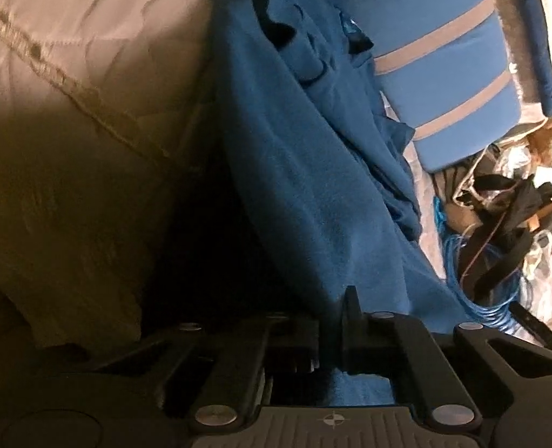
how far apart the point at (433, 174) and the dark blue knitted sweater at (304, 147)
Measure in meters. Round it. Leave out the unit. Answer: 0.86
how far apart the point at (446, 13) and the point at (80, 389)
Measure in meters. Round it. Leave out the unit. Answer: 0.77
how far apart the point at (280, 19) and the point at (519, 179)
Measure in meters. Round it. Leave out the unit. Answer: 0.92
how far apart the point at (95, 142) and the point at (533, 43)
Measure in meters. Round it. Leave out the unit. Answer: 0.95
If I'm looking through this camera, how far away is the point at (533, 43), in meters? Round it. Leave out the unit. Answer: 0.72
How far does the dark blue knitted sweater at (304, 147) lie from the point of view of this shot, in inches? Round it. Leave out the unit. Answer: 7
